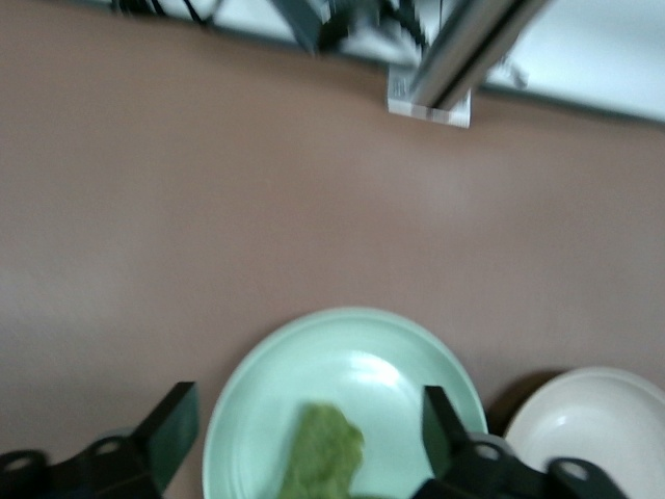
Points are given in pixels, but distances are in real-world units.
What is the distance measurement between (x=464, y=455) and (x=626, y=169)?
0.380 metres

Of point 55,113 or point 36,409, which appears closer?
point 36,409

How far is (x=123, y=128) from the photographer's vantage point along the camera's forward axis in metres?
0.291

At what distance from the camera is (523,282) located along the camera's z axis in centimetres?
33.1

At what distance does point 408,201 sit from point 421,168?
3.1 centimetres

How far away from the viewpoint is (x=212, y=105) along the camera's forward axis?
12.07 inches

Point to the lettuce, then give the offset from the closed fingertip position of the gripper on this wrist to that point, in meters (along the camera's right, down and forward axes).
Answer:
(325,462), offset (0.004, 0.074, 0.098)

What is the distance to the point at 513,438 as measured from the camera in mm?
285

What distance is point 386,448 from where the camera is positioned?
281 mm

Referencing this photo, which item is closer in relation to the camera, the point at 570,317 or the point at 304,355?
the point at 304,355

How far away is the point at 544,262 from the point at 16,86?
0.424m

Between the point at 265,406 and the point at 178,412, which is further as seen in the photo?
the point at 265,406

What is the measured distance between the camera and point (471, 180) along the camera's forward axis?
1.110 feet

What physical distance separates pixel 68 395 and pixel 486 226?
0.327 meters

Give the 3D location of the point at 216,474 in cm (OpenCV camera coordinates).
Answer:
(-7.3, 13.6, 24.6)

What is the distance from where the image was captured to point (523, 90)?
36.6 cm

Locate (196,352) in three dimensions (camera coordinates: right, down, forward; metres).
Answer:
(-0.095, 0.067, 0.273)

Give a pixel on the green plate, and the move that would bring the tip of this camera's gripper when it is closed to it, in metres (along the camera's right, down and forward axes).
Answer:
(353, 349), offset (0.023, 0.006, 0.123)

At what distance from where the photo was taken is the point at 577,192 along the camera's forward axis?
1.172 ft
